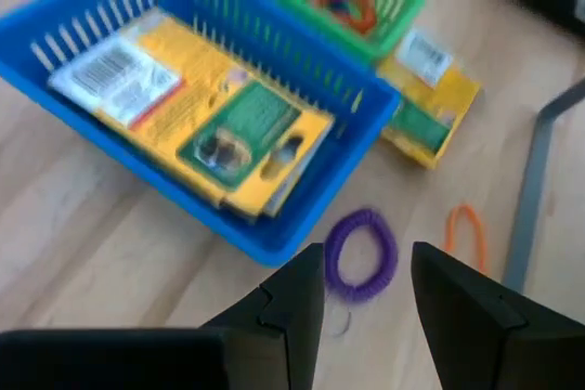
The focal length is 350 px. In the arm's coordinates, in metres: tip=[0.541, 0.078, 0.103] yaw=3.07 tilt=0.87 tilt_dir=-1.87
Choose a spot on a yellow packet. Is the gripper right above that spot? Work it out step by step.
Yellow packet: pixel (429, 103)
Spot straight below the gripper: (308, 307)
Gap right in the image ≈ 0.079 m
Gap up in the image ≈ 0.141 m
Image right, in the arm's axes = (cos(yaw), sin(yaw)) = (cos(3.07), sin(3.07)) = (-0.997, 0.072)
Image up, in the arm's axes = (-sin(yaw), cos(yaw)) = (-0.072, -0.997)
Move = gap right × image right + gap up × image up = 0.079 × (-0.997, 0.072) + 0.141 × (-0.072, -0.997) = (-0.089, -0.135) m
Goal = tip + move = (0.541, 0.078) + (-0.089, -0.135) = (0.452, -0.057) m
Length of the move = √((-0.089)² + (-0.135)²) = 0.162 m
Lined up (within 0.02 m)? 0.162 ≥ 0.02, so no
